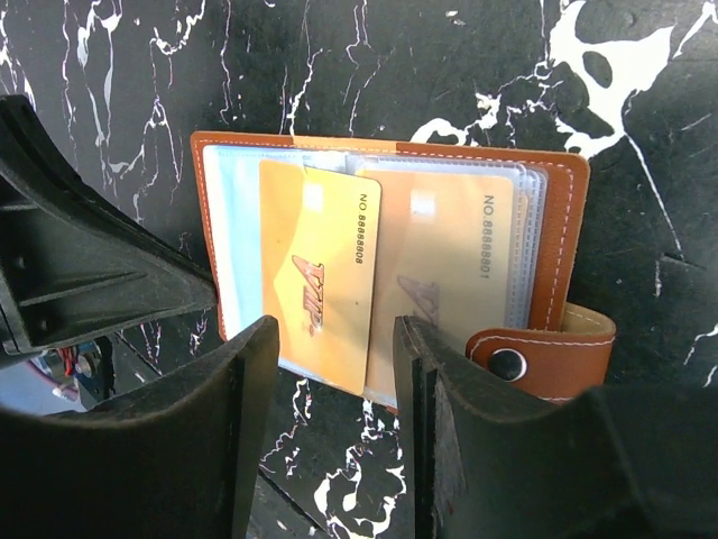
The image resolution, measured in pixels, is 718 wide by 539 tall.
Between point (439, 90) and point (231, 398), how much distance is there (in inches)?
4.08

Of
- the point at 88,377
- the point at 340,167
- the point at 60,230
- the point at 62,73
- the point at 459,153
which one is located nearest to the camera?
the point at 459,153

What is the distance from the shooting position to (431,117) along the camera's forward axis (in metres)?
0.14

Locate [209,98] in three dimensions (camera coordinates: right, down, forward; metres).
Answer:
(-0.066, -0.076, 0.191)

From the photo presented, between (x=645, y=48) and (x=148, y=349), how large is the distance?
1.001ft

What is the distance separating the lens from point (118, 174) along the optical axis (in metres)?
0.25

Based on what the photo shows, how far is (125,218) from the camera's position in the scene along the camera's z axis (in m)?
0.21

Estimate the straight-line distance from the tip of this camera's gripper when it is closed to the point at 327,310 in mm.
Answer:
25

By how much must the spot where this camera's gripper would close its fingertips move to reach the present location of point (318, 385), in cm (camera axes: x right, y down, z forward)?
(-1.1, 3.5, 5.5)

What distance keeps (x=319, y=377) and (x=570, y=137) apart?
0.428ft

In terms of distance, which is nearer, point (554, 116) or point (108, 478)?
point (108, 478)

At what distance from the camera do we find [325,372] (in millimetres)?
184

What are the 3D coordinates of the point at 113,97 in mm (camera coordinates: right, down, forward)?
(-132, -95, 234)

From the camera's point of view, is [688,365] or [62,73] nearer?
[688,365]

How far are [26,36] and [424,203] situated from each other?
292 millimetres

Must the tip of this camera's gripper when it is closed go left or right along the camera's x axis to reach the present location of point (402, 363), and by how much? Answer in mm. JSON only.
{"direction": "right", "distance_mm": 21}

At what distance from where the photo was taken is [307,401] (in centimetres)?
21.1

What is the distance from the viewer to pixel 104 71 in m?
0.23

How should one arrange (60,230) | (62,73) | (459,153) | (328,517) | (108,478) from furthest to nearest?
(62,73) → (328,517) → (60,230) → (459,153) → (108,478)

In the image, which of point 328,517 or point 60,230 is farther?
point 328,517

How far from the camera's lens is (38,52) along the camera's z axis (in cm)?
26.7

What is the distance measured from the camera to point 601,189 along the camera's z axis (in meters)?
0.12

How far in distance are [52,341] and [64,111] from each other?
0.528ft

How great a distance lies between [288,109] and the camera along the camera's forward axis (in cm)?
16.7

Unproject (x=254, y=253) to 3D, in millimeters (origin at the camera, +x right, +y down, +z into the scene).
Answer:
(-45, -9, 189)

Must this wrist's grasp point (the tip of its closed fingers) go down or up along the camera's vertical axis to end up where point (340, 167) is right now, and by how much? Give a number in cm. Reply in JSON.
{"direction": "up", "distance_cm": 5.3}

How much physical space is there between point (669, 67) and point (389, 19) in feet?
0.25
